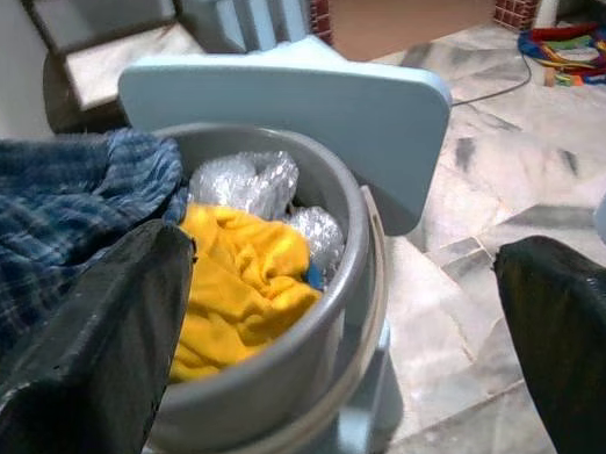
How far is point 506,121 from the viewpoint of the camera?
55.59 inches

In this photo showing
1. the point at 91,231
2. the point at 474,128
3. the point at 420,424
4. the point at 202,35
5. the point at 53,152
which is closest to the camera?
the point at 91,231

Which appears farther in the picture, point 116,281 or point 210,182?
point 210,182

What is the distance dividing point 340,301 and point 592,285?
274 mm

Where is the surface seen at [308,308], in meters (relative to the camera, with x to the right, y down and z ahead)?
(0.004, 0.062, 0.354)

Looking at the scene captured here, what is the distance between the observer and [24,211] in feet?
1.082

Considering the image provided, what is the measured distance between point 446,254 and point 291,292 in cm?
82.0

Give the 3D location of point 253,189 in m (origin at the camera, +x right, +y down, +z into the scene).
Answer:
(-0.048, -0.036, 0.463)

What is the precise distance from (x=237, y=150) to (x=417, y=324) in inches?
25.06

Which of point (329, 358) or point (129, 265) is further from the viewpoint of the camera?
point (329, 358)

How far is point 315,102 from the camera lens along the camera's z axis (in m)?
0.482

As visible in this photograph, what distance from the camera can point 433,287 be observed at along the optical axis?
1045 millimetres

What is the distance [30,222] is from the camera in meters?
0.325

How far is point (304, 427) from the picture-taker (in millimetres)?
383

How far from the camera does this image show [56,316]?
0.065 meters

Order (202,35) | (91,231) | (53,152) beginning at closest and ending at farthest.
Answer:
(91,231), (53,152), (202,35)

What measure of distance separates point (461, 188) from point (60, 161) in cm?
106.2

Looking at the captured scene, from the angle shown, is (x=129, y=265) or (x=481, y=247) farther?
(x=481, y=247)

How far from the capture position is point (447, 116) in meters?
0.441

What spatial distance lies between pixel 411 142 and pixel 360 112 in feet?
0.195

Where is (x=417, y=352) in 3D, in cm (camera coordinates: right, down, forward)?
(23.4, 25.7, 94.2)

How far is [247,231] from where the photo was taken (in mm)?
398

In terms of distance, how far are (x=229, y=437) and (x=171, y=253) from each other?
302mm
